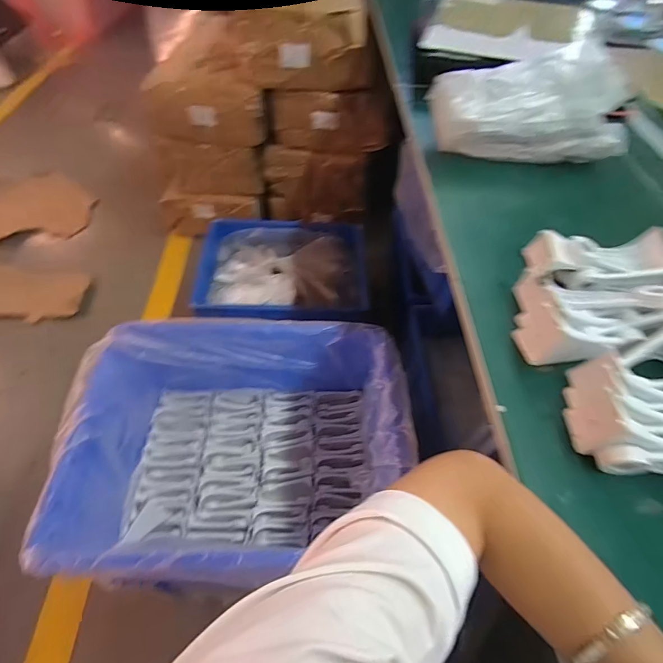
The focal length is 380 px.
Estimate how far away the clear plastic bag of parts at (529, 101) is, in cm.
60.1
